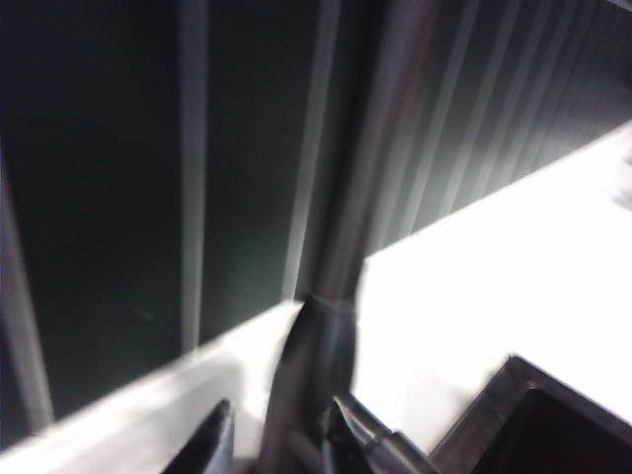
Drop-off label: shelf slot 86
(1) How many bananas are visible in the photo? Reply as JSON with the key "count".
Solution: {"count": 0}
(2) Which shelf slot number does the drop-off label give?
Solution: Slot 86
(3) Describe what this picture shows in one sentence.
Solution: A tilted view shows a long dark pole-like object in front of a bright white surface and a dark wall with pale stripes, with a black angular object at the lower right.
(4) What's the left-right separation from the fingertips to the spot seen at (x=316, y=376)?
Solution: Right 0.005 metres
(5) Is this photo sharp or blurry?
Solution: Blurry
